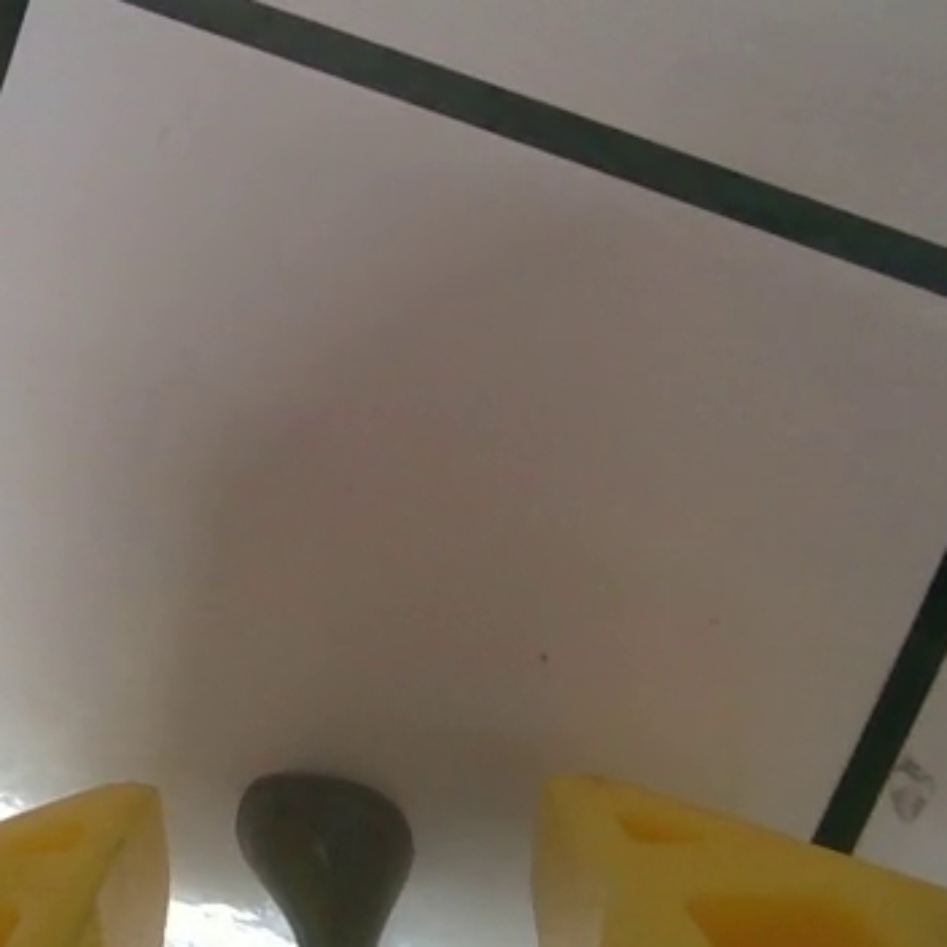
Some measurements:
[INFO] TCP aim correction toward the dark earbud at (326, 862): 2 mm left and 5 mm down
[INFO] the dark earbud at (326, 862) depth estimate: 96 mm
